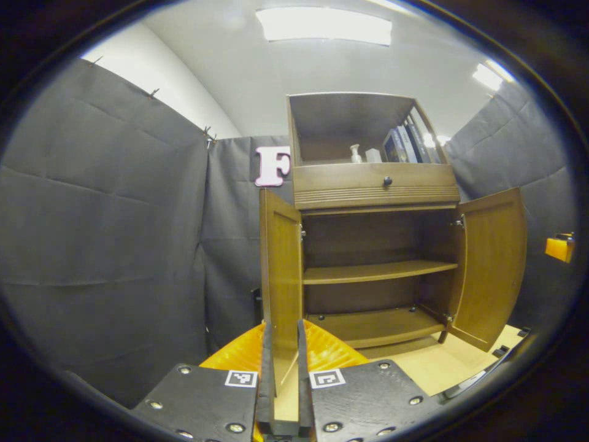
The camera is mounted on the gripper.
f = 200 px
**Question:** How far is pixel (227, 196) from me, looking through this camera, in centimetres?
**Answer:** 112.1

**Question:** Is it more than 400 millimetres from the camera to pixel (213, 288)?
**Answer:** yes

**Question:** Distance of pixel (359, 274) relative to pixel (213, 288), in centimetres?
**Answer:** 80.5

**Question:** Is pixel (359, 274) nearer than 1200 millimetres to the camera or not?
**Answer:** yes

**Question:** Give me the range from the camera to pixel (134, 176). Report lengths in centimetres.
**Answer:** 63.5

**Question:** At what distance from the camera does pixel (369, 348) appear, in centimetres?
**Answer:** 52.7

